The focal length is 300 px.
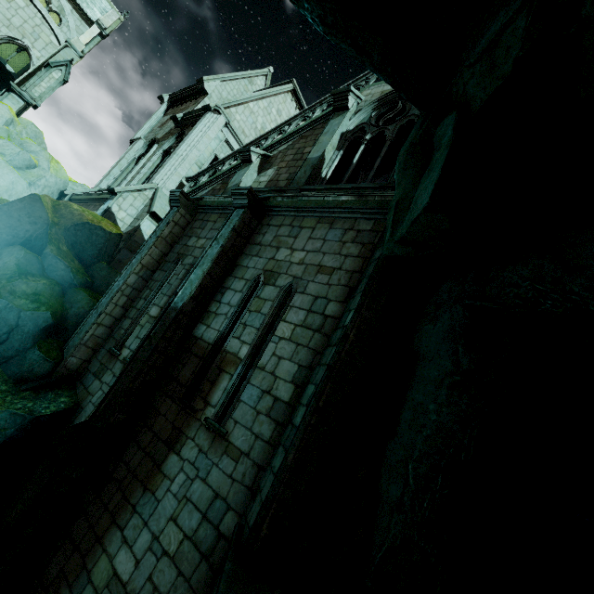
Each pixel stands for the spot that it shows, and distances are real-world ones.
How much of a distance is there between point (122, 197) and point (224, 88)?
11.4 m

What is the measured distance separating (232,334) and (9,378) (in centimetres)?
573

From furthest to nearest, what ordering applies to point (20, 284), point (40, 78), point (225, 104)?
point (40, 78)
point (225, 104)
point (20, 284)

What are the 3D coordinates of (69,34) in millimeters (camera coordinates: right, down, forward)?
(-17657, -20318, 23016)

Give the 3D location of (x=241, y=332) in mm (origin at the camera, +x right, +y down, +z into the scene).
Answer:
(-1143, 740, 6148)

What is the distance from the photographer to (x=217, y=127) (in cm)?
1505

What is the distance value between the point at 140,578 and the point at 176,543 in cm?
66

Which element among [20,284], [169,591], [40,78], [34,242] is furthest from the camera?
[40,78]

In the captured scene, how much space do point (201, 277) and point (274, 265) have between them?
168 cm

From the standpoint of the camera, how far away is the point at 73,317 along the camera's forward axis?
8.48m

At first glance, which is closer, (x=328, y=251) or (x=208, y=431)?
(x=208, y=431)

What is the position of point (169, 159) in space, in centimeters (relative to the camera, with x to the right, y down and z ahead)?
(-602, -650, 1401)

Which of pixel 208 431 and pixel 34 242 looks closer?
pixel 208 431

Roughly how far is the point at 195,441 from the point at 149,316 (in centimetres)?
399

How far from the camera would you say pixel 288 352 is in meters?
5.37

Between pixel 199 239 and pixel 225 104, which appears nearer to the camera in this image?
pixel 199 239

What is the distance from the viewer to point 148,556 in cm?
448

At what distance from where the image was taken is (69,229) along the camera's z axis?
947 cm

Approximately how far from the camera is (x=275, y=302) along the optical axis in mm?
6141

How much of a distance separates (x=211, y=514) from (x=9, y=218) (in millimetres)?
9459

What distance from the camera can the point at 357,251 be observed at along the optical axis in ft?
19.1

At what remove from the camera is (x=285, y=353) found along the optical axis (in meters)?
5.38

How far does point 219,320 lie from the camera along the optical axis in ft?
21.8
